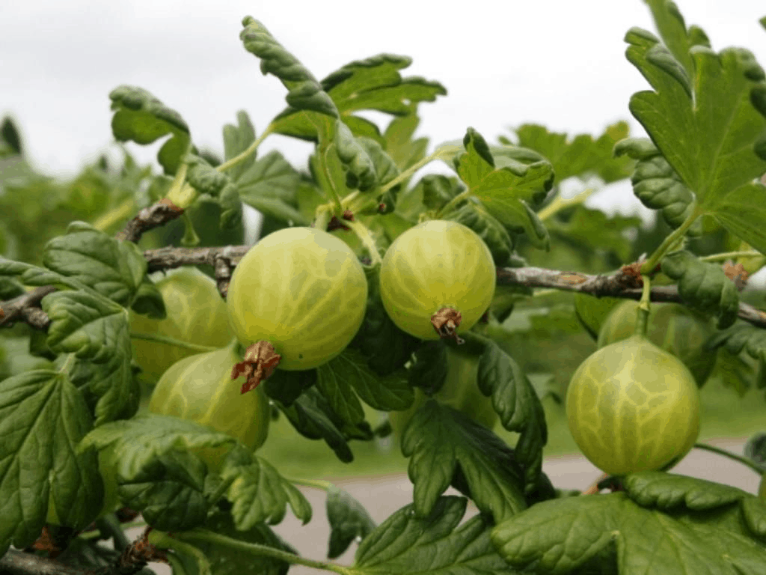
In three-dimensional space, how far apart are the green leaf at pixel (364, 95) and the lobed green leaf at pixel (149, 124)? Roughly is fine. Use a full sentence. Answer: Between the green leaf at pixel (364, 95) and the lobed green leaf at pixel (149, 124), the distance is 4 cm.
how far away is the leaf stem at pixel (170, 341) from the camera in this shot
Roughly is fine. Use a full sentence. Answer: Seen from the camera, the leaf stem at pixel (170, 341) lies at a depth of 19 cm.
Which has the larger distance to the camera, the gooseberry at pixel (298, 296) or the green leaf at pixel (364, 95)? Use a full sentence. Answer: Of the pair the gooseberry at pixel (298, 296) and the green leaf at pixel (364, 95), the one farther out is the green leaf.
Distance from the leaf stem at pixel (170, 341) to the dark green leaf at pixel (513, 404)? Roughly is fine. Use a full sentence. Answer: Measured in 3D, the distance from the dark green leaf at pixel (513, 404) to the leaf stem at pixel (170, 341) is 5 cm.
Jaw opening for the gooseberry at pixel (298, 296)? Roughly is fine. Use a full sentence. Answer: A grasp on the gooseberry at pixel (298, 296) requires a jaw opening of about 2 cm.
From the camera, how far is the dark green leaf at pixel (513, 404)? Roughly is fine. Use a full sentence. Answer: The range from the camera to the dark green leaf at pixel (513, 404) is 18 cm.
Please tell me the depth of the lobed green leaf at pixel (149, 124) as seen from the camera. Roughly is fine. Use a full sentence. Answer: As far as I can tell, the lobed green leaf at pixel (149, 124) is 22 cm from the camera.
